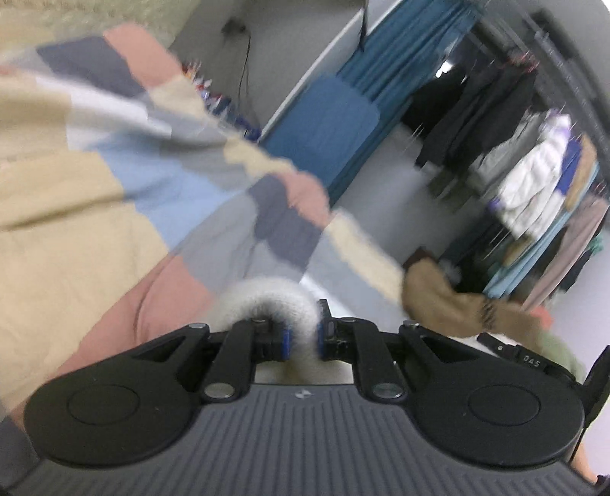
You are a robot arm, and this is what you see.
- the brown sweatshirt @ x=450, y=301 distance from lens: 53.7 centimeters
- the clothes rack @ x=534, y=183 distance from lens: 98.1 centimeters
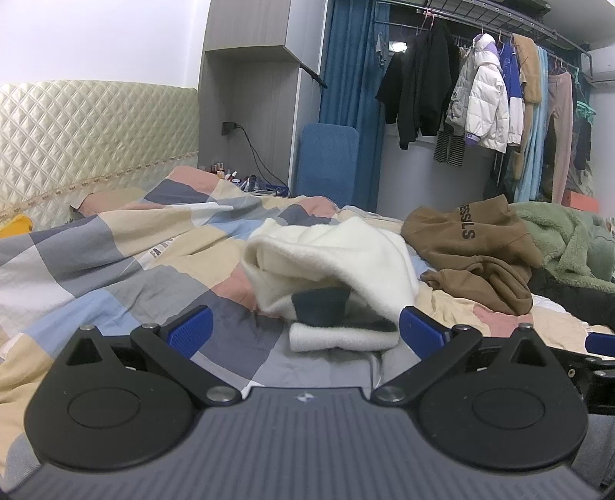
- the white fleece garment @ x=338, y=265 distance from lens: 38.3 centimeters
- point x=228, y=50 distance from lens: 127.7 centimeters
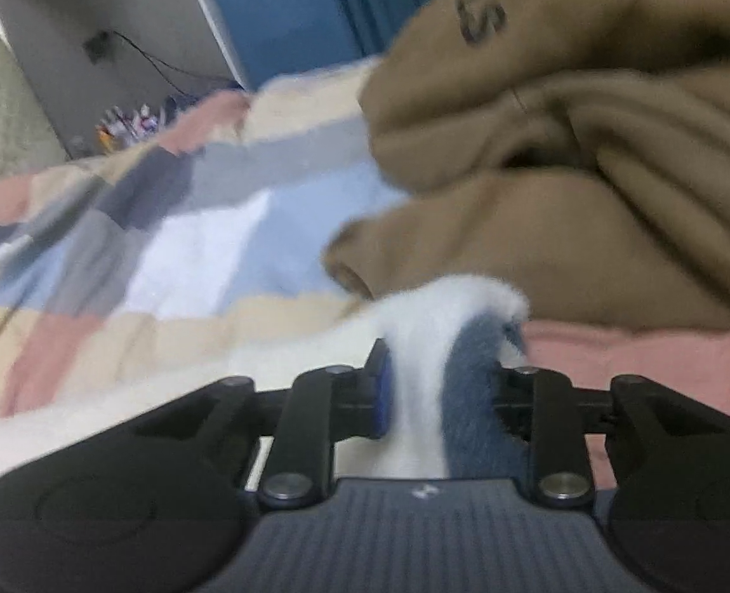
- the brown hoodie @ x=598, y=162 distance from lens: 24.3 centimeters
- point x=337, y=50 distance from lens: 123.3 centimeters
